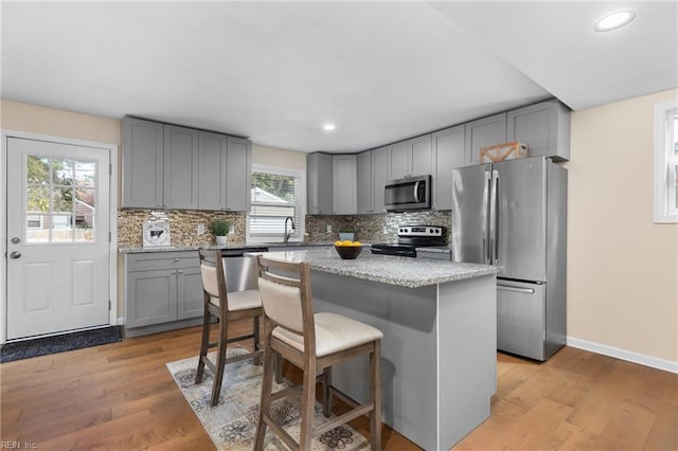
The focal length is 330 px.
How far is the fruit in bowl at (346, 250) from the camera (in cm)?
225.2
